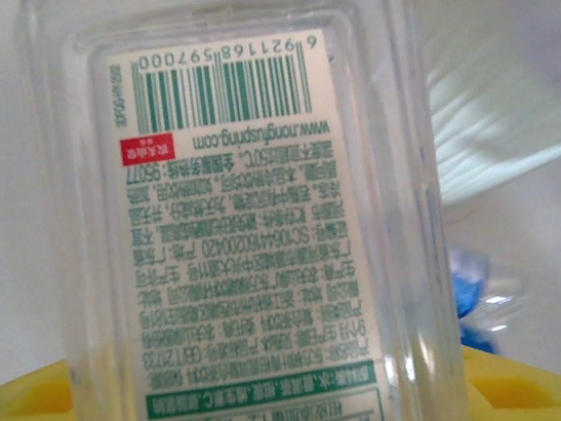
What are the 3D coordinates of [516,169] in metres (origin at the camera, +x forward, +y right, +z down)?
(0.283, 0.167, -0.029)

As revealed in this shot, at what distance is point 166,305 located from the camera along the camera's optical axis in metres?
0.061

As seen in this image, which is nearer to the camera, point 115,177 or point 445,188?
point 115,177

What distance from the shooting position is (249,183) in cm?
6.1

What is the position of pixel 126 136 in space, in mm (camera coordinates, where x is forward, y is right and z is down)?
(62, -24, -12)

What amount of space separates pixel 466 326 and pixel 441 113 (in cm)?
20.5

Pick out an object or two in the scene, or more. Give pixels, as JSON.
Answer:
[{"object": "clear bottle", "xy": [250, 217]}]

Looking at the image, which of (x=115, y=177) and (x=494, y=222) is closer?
(x=115, y=177)

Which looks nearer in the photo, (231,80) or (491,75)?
(231,80)

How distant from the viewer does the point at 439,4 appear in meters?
0.194

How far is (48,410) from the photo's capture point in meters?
0.064

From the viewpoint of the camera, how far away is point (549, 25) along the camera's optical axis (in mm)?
174

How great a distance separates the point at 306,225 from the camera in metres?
0.060

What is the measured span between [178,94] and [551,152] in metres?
0.277

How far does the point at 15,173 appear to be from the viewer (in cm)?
29.6

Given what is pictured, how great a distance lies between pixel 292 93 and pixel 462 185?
27.9 centimetres

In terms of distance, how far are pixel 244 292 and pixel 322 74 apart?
35mm

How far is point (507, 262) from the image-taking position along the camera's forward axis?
1.311 ft
